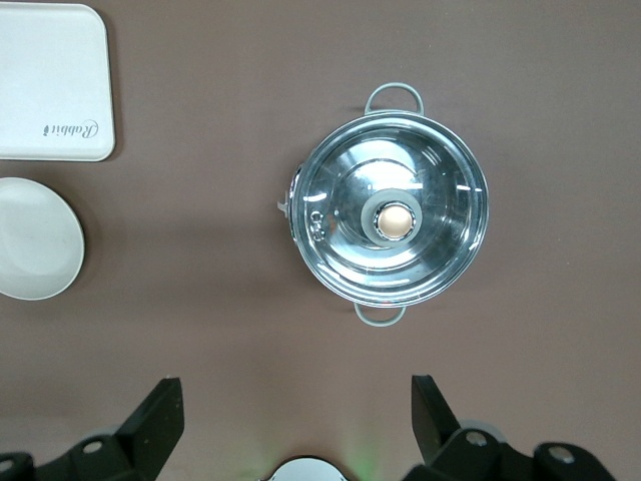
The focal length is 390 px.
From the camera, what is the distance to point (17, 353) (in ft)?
2.222

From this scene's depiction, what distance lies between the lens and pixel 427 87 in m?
0.569

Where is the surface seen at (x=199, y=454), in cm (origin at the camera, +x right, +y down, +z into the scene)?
(-22.6, 39.0, 70.7)

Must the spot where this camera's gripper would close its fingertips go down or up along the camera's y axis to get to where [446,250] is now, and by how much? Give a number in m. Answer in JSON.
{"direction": "up", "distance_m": 0.049}

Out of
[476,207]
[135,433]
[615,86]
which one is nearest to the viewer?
[135,433]

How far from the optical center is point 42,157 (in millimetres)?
601

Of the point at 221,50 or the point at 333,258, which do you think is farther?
the point at 221,50

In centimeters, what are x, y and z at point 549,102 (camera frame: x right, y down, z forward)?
(33.4, -20.6, 56.7)

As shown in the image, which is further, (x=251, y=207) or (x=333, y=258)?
(x=251, y=207)

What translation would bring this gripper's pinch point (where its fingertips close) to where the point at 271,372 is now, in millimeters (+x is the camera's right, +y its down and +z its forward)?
(-77, 165, 505)

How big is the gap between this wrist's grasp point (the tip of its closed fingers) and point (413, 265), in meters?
0.407

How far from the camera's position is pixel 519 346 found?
0.644m

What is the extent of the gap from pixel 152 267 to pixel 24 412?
1.249 ft

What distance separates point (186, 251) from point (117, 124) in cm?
22.1

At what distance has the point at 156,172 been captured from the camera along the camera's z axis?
60.7 cm

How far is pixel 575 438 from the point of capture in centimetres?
67.4

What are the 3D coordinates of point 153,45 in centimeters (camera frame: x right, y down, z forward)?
(-25.1, -29.1, 57.0)

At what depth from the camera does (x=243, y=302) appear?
25.40 inches

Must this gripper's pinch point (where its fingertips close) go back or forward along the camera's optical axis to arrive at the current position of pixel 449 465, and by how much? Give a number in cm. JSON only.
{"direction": "back", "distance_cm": 7.2}

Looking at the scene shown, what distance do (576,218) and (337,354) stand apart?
439mm

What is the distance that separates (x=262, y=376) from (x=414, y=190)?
0.402 metres

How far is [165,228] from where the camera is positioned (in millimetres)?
625

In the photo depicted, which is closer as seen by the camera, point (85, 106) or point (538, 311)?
point (85, 106)

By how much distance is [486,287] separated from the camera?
626 millimetres

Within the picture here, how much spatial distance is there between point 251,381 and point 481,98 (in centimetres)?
58.8

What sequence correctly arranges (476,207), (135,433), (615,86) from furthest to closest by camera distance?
(615,86), (476,207), (135,433)

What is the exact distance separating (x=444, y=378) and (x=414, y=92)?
0.467m
